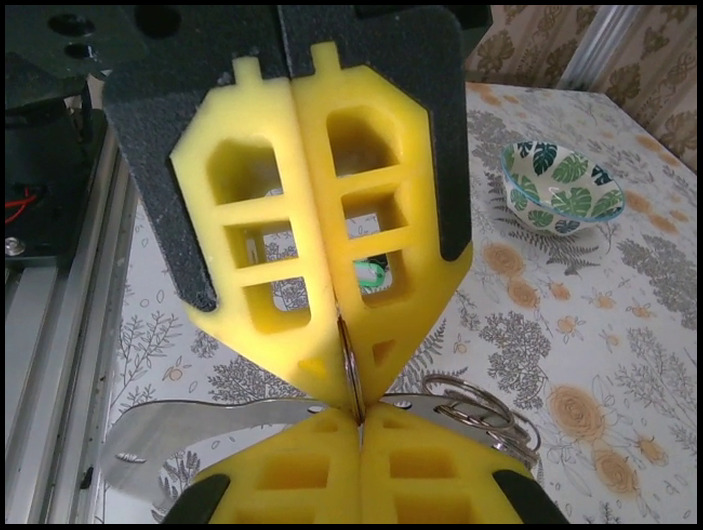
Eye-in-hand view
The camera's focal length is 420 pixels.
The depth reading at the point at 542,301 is 370 mm.
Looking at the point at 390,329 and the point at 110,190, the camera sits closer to the point at 390,329.
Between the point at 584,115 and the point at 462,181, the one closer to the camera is the point at 462,181.
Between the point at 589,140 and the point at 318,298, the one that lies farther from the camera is the point at 589,140.
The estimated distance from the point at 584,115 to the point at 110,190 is 652 mm.
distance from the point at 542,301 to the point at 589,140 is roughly 346 mm
